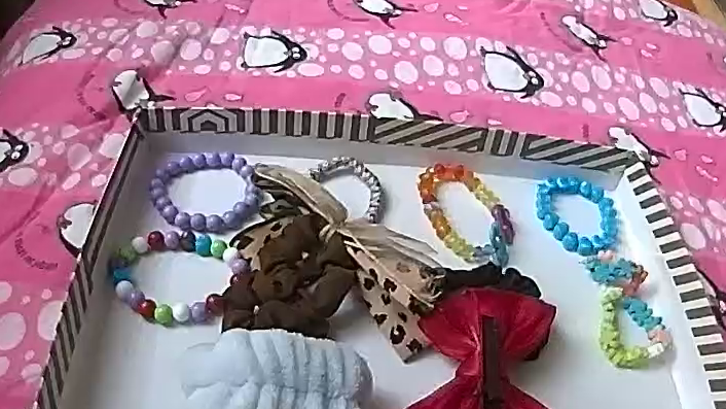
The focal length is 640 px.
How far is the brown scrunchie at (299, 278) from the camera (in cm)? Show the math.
Actual span ≈ 5.0 cm
Edge pixels: (252, 264), (338, 308)
Span in the image = sqrt((338 - 252)^2 + (308 - 264)^2) = 97 px
Distance from the camera = focal length * actual span / span in the image = 640 * 5.0 / 97 = 33.0 cm
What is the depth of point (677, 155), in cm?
43.4
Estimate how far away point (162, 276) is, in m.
0.336
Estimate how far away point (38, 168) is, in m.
0.378
